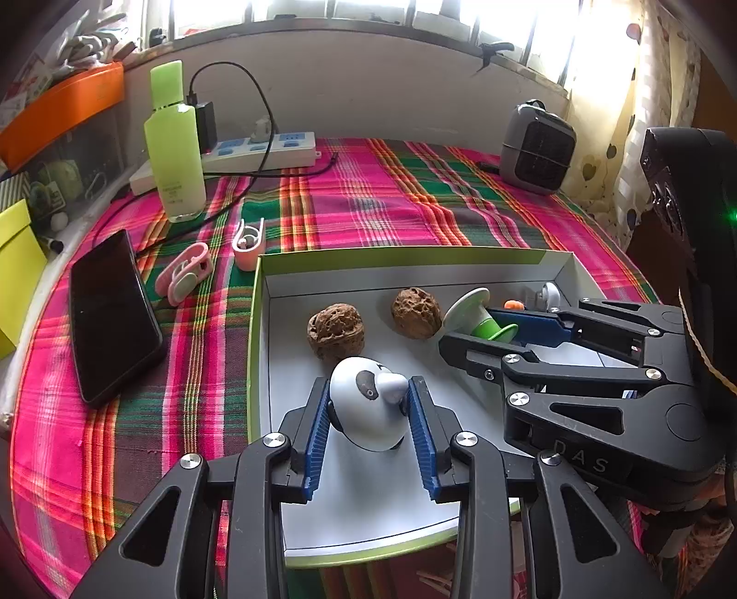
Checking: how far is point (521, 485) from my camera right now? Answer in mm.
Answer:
61 millimeters.
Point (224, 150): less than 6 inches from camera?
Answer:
Nope.
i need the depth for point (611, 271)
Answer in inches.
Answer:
10.1 inches.
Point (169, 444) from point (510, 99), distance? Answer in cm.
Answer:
73.2 centimeters.
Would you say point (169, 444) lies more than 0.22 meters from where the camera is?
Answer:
Nope.
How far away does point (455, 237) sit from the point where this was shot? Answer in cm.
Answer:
23.6 centimeters.
